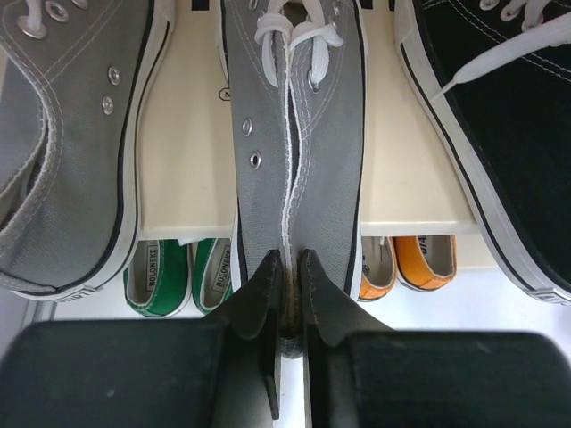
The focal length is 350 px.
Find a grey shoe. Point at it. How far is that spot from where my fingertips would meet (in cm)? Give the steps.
Where the fingertips would meet: at (292, 259), depth ~ 14.9 cm
Grey shoe: at (296, 73), depth ~ 15.5 cm
Forward = object depth - fingertip depth = 15.5 - 14.9 = 0.6 cm
Right of the fingertips ~ 0.2 cm
Down from the fingertips ~ -8.2 cm
Distance = sqrt(forward**2 + right**2 + down**2) = sqrt(0.6**2 + 0.2**2 + (-8.2)**2) = 8.2 cm
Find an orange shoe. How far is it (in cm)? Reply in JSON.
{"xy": [425, 258], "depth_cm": 33.5}
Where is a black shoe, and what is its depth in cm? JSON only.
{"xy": [502, 122], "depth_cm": 17.3}
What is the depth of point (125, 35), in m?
0.193
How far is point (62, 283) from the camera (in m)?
0.148
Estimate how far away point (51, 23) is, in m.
0.159
